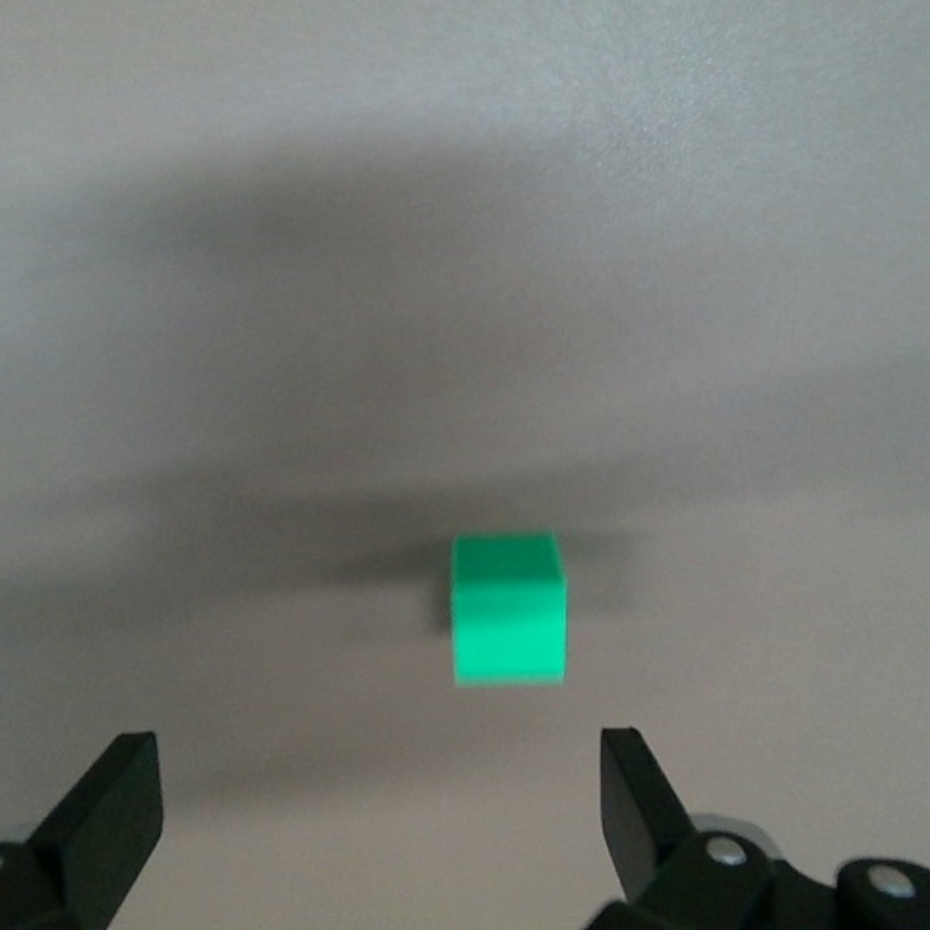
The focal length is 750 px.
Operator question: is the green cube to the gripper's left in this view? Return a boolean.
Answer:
False
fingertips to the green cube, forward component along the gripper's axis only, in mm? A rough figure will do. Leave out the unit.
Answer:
70
